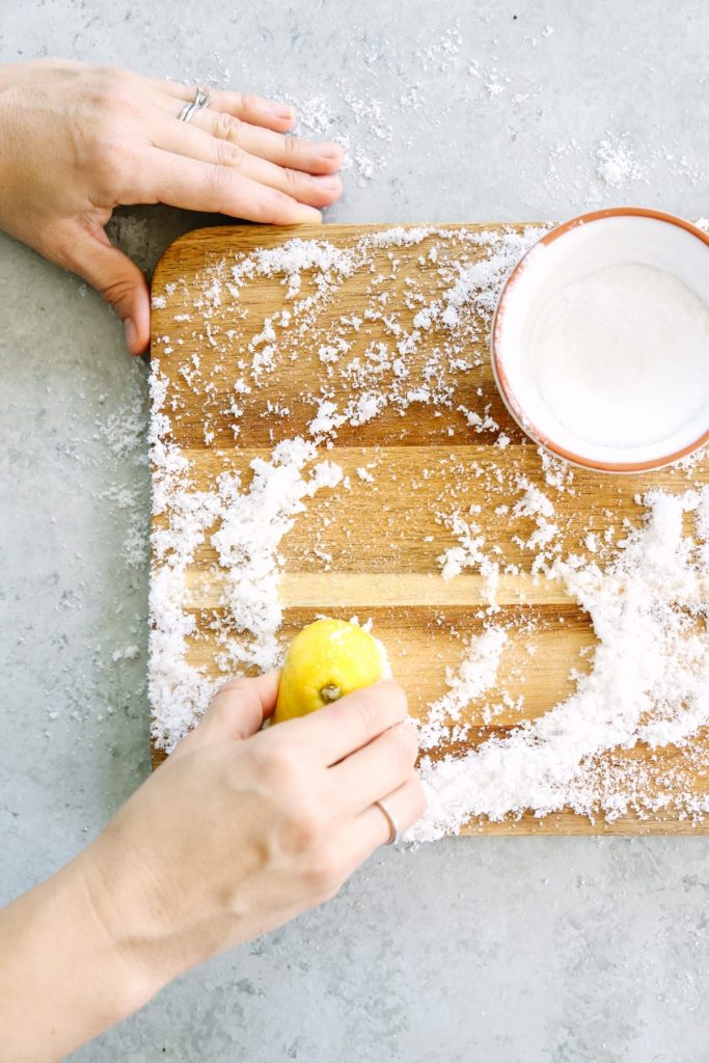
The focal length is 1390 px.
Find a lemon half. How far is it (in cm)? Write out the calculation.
Position in the image: (327, 666)
Edge pixels: (273, 714), (373, 635)
Apparent size = √((373 - 273)² + (714 - 635)²) = 127 px
Real size ≈ 5.7 cm
Distance from the camera = focal length · real size / apparent size = 1390 · 5.7 / 127 = 62.4 cm
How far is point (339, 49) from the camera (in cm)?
72.5
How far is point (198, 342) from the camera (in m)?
0.685
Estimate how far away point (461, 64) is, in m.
0.721
